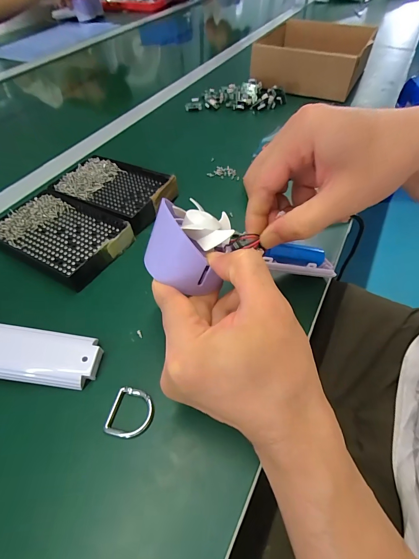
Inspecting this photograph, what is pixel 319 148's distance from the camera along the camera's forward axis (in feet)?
0.62

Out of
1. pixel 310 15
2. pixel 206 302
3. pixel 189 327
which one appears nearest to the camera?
pixel 189 327

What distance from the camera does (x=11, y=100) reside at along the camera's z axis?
1268 millimetres

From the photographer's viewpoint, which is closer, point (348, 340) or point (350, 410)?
point (350, 410)

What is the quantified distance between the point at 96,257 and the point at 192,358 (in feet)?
0.62

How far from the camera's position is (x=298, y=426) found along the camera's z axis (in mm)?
154

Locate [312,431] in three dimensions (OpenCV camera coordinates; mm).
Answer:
(53, 78, 154)

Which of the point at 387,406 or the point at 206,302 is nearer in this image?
the point at 206,302

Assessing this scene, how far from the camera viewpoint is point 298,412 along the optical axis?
15.5 cm

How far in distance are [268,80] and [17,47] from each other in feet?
3.34

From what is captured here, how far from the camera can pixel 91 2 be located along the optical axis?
1.09 m

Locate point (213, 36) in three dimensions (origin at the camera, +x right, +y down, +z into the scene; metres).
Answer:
(0.027, -1.800, 2.218)

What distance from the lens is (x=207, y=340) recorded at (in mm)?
158

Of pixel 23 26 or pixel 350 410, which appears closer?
pixel 350 410

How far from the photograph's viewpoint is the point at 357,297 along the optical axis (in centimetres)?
44.4

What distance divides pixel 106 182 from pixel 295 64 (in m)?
0.43

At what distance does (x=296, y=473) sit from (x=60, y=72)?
1604mm

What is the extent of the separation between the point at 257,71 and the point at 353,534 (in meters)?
0.66

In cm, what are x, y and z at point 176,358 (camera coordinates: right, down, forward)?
(-1.7, 4.2, 15.6)

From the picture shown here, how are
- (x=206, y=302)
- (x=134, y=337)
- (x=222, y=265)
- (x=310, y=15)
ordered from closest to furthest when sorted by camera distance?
(x=222, y=265) < (x=206, y=302) < (x=134, y=337) < (x=310, y=15)

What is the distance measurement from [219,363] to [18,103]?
1.64 metres

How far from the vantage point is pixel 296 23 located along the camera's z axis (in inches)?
25.44

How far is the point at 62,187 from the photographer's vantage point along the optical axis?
1.218 ft
